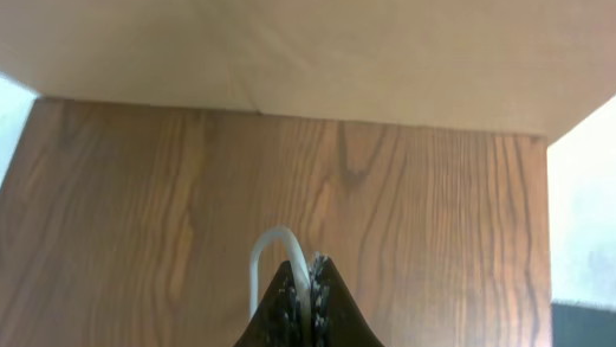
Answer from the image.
[request] From this vantage point, how far off is the spot at pixel 410,11, in cm?
[reply] 30.7 cm
[request] How far from the camera would you say the spot at pixel 138,148 is, in cm?
[reply] 59.1 cm
[request] What is the distance between the camera and the spot at pixel 185,272, in cm?
[reply] 52.5 cm
[request] Work out how far the spot at pixel 408,306 is from the camera's viewpoint. [cm]
[reply] 47.0 cm
